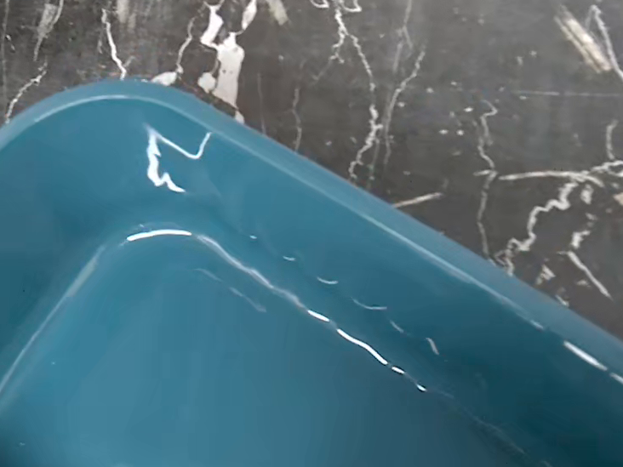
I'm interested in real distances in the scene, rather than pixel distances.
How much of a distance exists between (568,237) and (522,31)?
78 mm

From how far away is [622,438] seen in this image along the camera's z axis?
0.478 ft

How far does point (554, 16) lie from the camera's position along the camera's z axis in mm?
241

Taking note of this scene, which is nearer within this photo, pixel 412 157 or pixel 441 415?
pixel 441 415

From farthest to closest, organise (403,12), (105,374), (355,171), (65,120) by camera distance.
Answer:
(403,12)
(355,171)
(105,374)
(65,120)

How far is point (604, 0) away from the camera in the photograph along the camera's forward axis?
242mm

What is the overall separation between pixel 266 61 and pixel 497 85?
0.088 meters

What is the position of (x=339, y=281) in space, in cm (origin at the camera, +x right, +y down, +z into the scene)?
(0.7, 1.5, 18.2)

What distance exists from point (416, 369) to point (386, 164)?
7.4cm

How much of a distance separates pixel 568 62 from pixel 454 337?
0.391ft

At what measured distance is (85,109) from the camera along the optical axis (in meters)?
0.167

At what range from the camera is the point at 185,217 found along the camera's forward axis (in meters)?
0.208

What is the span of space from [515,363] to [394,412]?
0.152 ft

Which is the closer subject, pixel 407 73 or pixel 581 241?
pixel 581 241

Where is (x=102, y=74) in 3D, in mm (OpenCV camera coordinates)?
(-93, -64, 252)

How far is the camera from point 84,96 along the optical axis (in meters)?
0.166

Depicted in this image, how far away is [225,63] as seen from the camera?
24.8 centimetres

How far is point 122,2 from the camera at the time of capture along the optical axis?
0.266 m

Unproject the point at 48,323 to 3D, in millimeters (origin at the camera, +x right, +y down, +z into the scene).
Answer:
(-99, 31, 200)

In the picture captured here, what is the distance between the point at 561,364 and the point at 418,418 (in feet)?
0.185

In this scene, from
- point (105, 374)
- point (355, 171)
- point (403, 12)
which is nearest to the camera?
point (105, 374)

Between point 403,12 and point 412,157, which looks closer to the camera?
point 412,157

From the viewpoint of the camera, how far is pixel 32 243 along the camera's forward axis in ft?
0.608
